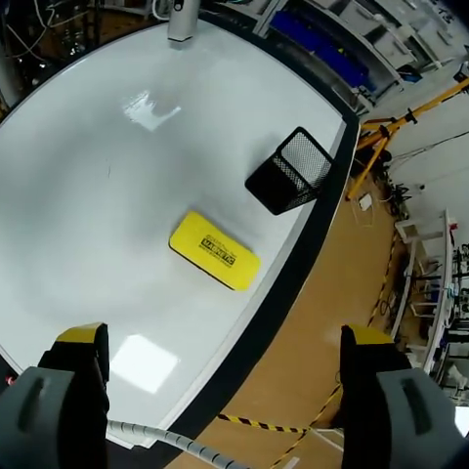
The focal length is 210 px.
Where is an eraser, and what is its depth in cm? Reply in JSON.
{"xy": [215, 250], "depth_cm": 24.1}
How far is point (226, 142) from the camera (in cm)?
30.0
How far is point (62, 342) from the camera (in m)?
0.060
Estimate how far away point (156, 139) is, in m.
0.264
